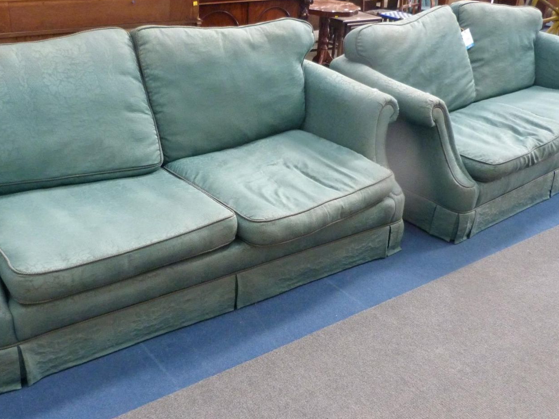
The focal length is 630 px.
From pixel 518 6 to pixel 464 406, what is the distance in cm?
250

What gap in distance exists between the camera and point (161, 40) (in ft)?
7.63

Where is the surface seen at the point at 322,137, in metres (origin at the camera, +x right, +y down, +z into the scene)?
(0.18, -0.31, 2.69)

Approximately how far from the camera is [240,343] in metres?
2.07

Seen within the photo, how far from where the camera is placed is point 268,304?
227 cm

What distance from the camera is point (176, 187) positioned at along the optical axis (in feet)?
7.20

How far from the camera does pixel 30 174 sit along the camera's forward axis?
2.07m

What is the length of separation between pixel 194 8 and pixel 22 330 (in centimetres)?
160

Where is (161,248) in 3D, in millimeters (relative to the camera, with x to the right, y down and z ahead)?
(-354, 117, 1865)

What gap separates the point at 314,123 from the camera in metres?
2.72

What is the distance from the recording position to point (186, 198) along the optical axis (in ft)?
6.88

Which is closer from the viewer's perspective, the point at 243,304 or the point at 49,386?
the point at 49,386

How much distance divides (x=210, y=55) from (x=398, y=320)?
3.99ft

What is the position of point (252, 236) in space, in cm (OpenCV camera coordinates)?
(-9, 9, 205)

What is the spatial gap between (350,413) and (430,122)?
127 cm

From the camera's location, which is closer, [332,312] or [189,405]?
[189,405]

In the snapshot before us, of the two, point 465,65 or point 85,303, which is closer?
point 85,303

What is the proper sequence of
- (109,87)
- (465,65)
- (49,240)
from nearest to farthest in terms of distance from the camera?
1. (49,240)
2. (109,87)
3. (465,65)

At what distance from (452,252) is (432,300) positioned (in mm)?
423

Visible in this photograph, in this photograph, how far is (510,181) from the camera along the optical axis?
2.88 m

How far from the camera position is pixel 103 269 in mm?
1765

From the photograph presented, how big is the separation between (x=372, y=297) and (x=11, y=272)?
1.29 metres

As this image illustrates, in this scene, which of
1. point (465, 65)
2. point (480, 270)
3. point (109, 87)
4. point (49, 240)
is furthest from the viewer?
point (465, 65)
